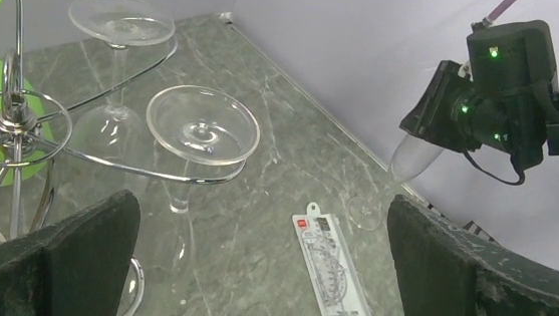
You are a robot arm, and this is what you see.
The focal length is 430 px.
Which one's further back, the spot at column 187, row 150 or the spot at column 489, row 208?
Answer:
The spot at column 489, row 208
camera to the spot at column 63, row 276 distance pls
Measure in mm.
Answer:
98 mm
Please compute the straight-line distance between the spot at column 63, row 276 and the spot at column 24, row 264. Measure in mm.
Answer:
14 mm
